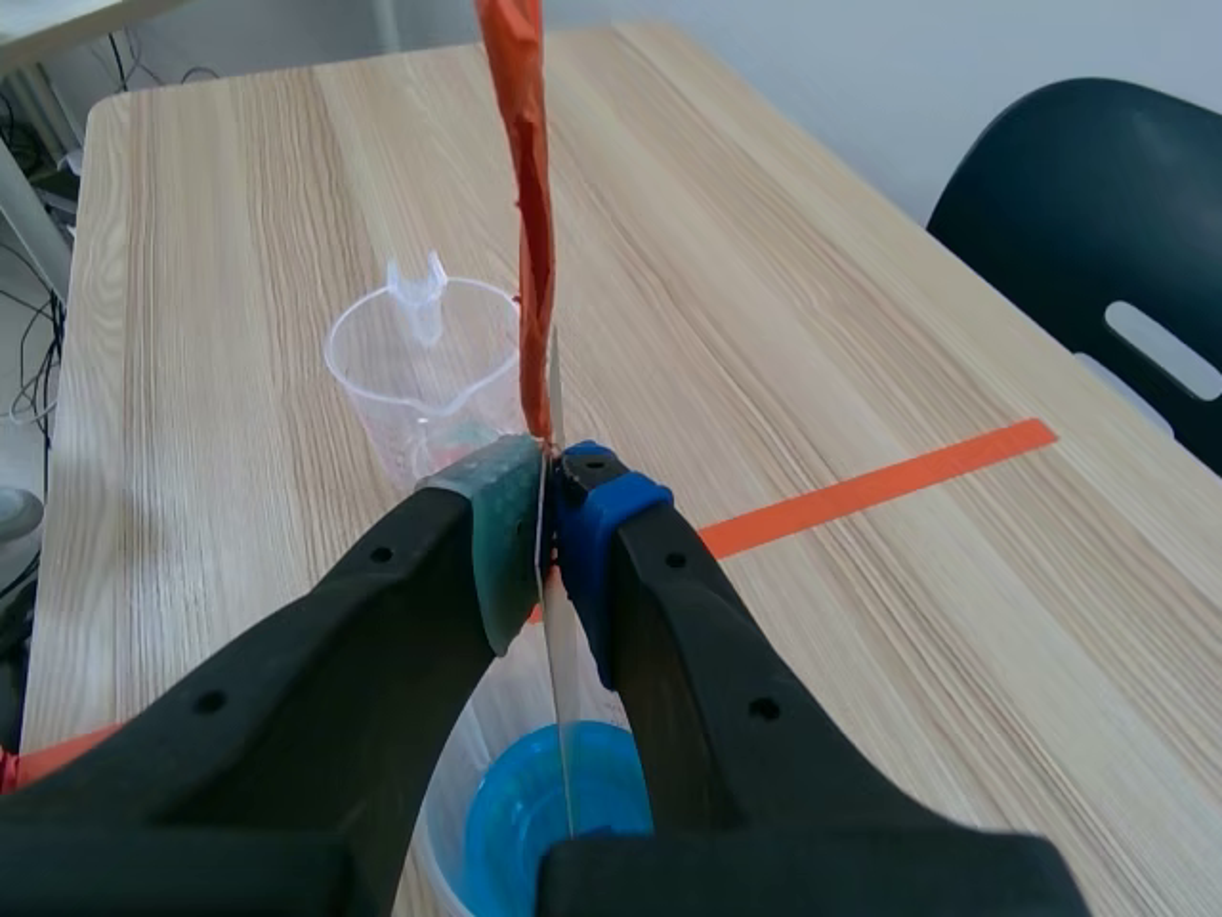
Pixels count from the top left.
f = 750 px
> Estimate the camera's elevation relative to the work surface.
The camera is 320 mm above the work surface.
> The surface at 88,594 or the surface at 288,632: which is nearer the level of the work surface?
Of the surface at 88,594 and the surface at 288,632, the surface at 88,594 is lower.
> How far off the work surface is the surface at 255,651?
Relative to the work surface, the height of the surface at 255,651 is 255 mm.
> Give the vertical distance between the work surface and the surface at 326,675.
Relative to the work surface, the height of the surface at 326,675 is 253 mm.
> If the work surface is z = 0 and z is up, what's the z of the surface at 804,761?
The surface at 804,761 is 258 mm above the work surface.
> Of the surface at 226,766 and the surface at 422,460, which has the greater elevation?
The one that's higher is the surface at 226,766.
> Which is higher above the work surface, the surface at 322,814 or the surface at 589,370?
Of the surface at 322,814 and the surface at 589,370, the surface at 322,814 is higher.
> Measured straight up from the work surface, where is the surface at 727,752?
The surface at 727,752 is 258 mm above the work surface.
